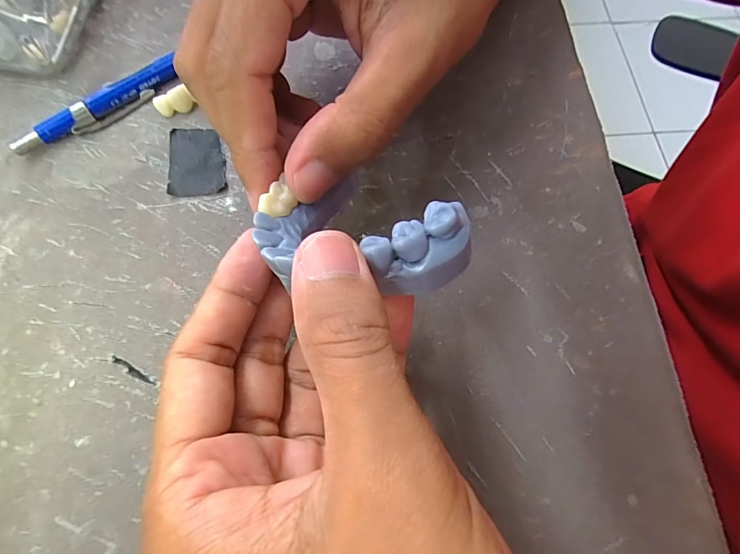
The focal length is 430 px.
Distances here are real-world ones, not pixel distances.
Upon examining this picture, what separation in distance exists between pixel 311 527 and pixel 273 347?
2.46 inches

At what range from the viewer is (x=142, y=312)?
0.16 m

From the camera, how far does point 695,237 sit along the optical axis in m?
0.27

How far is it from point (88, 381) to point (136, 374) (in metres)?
0.02

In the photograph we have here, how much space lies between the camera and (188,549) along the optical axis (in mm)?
87

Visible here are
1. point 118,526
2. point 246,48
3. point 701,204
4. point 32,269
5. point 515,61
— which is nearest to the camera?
point 246,48

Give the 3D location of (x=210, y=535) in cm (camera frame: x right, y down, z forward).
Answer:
(-3.1, 5.1, 8.7)

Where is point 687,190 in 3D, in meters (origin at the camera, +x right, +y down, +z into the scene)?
(0.217, -0.060, 0.295)

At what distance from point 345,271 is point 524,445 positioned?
0.322 ft

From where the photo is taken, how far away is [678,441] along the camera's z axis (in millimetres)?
153

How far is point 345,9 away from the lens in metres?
0.12

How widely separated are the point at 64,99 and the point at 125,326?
0.11m

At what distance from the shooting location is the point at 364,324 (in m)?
0.09

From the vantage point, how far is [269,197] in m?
0.13

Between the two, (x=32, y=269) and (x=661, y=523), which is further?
(x=32, y=269)

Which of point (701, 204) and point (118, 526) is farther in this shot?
point (701, 204)

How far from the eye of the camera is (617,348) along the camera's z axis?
16.3 cm

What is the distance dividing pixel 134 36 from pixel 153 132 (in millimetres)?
59

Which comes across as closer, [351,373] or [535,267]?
[351,373]

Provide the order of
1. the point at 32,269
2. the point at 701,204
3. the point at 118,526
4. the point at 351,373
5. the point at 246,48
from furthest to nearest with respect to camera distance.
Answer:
the point at 701,204
the point at 32,269
the point at 118,526
the point at 246,48
the point at 351,373

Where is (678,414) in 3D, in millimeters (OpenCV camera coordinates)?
(109, 48, 156)

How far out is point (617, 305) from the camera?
0.17 meters

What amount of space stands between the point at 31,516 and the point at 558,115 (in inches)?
9.89
